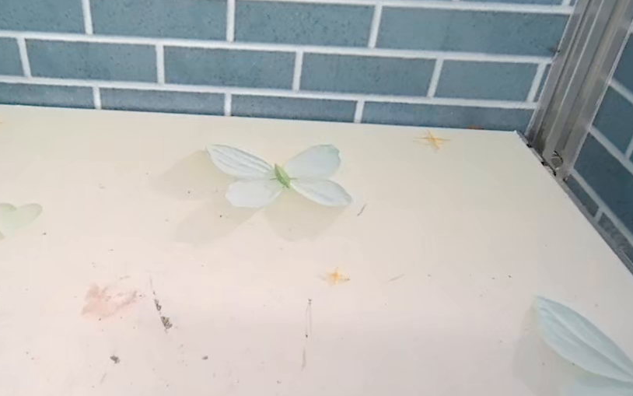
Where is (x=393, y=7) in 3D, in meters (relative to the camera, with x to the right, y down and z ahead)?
(0.061, -0.150, 0.462)

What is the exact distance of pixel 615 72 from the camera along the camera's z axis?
47.3 cm

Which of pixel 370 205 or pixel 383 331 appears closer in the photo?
pixel 383 331

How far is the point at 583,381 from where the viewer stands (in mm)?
294

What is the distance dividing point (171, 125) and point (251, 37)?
0.336 feet

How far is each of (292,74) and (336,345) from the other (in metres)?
0.269

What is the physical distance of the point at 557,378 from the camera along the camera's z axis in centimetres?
29.2

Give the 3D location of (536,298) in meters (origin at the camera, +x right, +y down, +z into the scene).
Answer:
(0.124, 0.054, 0.337)

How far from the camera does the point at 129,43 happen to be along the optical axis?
1.449 ft

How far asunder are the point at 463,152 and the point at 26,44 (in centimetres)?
38.6

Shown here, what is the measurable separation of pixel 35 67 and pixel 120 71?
0.079 m

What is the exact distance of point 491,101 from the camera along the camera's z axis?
0.525 meters

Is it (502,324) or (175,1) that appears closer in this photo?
(502,324)

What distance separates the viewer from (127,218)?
0.330m

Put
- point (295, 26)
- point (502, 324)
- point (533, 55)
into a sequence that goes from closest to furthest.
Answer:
point (502, 324) < point (295, 26) < point (533, 55)

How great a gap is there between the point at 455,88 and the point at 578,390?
0.943ft

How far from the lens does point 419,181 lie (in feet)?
1.377

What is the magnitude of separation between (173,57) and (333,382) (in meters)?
0.310

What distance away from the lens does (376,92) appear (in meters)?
0.501

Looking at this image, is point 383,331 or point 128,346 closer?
point 128,346

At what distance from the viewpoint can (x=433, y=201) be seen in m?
0.401

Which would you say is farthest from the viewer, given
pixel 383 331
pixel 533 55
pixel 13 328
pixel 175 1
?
pixel 533 55

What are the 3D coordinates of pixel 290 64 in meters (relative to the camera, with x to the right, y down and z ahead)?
(-0.026, -0.111, 0.475)
